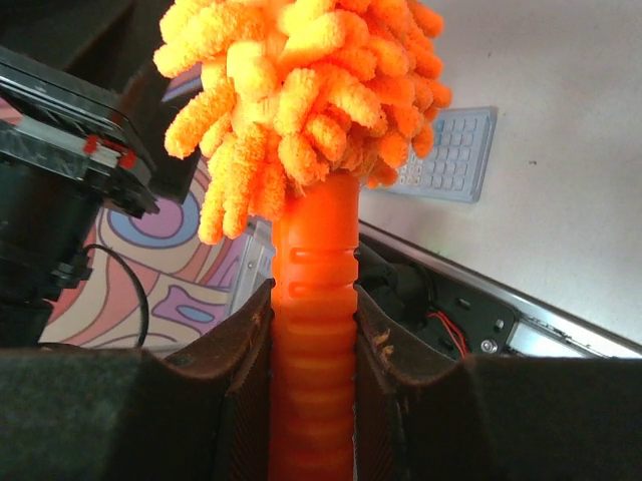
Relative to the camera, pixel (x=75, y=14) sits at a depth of 148 millimetres.
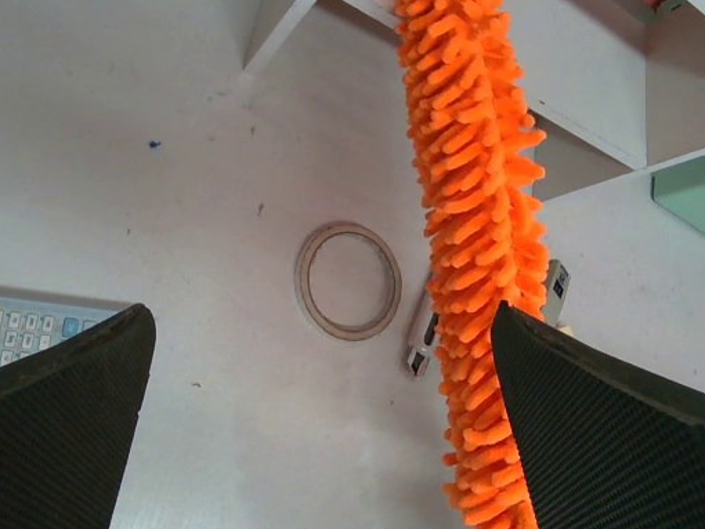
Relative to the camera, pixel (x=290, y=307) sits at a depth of 404 millimetres.
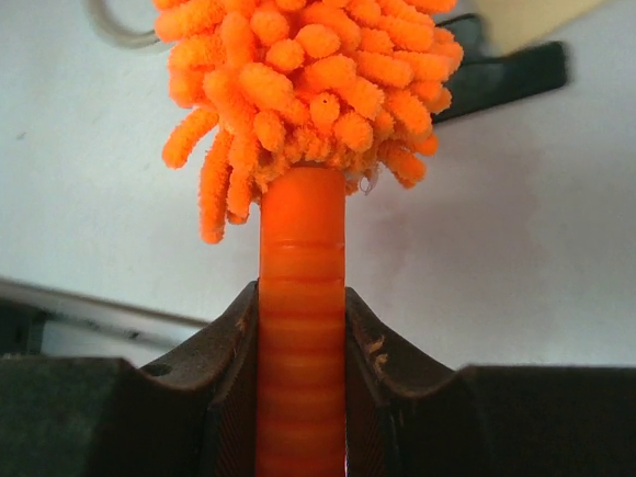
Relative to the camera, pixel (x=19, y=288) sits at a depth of 293 millimetres.
